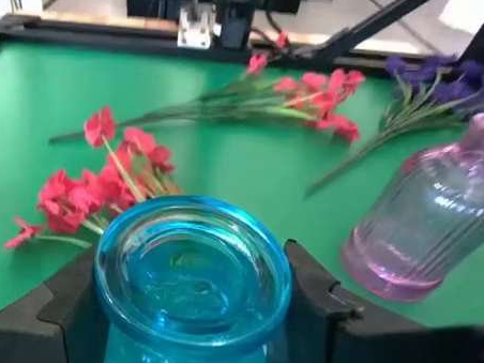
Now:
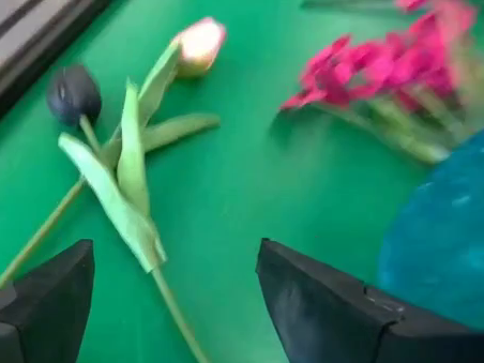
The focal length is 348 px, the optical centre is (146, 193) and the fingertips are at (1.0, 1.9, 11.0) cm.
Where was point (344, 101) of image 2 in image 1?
[70, 228]
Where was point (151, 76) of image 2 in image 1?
out of view
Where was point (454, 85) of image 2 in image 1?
[137, 198]
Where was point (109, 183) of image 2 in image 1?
out of view
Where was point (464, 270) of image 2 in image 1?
out of view
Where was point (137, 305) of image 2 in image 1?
out of view
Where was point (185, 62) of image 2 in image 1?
out of view
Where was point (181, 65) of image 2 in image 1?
out of view
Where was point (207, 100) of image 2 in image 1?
out of view
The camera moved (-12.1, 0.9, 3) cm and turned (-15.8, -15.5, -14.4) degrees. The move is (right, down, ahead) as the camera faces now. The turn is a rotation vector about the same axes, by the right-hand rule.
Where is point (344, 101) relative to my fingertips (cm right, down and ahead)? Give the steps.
In image 1: (70, 228)
Lens distortion: small
With the camera's turn undone = (70, 228) rotated by (15.8, 15.5, 14.4) degrees = (170, 124)
Shift in x = 170 - 344 = -174 px
Pixels from centre = 170 - 146 = 24 px
Depth = (focal length * move right - pixels from centre * move ahead) / shift = (348 * (-12.1) - 24 * 3) / (-174) = (-4210.8 - 72) / (-174) = -4282.8 / (-174) = 24.6 cm
Right of the camera = (x - centre x) * depth / focal length = (344 - 146) * 24.6 / 348 = 14.0 cm
Down from the camera = (y - centre y) * depth / focal length = (101 - 193) * 24.6 / 348 = -6.5 cm
From the fingertips = (right, down, depth) - fingertips = (14.0, -6.5, 24.6) - (1.0, 1.9, 11.0) = (13.0, -8.4, 13.6) cm
If I closed now, would that point be between the fingertips? no
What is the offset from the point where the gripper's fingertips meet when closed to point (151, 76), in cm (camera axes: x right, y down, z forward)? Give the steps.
In image 1: out of view, so can't triangulate
Depth ~ 22.8 cm
Right of the camera = (x - centre x) * depth / focal length = (151 - 146) * 22.8 / 348 = 0.3 cm
Down from the camera = (y - centre y) * depth / focal length = (76 - 193) * 22.8 / 348 = -7.7 cm
From the fingertips = (right, down, depth) - fingertips = (0.3, -7.7, 22.8) - (1.0, 1.9, 11.0) = (-0.7, -9.6, 11.8) cm
If I closed now, would that point be between the fingertips? no
